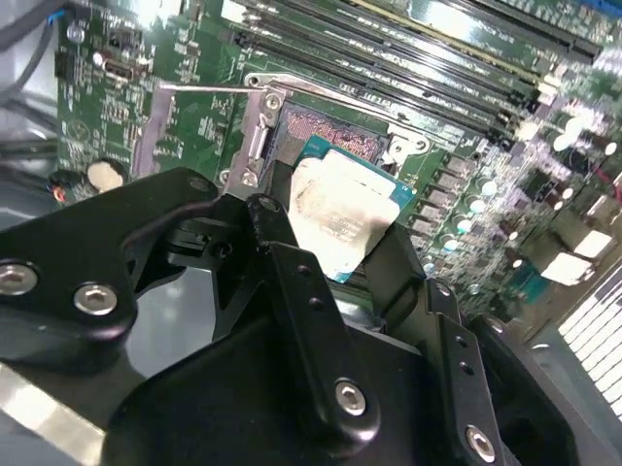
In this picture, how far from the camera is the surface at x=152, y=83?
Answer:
197 mm
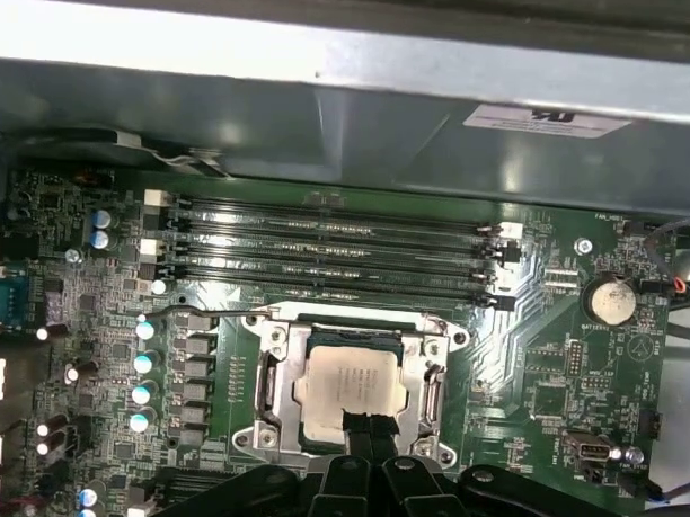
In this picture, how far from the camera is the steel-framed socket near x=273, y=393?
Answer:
198 mm
